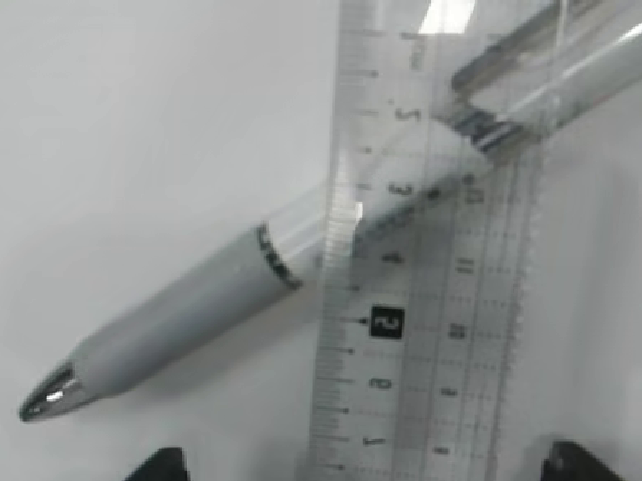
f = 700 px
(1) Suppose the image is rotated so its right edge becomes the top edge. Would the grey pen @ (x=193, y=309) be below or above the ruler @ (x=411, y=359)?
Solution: below
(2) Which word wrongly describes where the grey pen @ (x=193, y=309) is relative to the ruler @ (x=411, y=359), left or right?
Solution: right
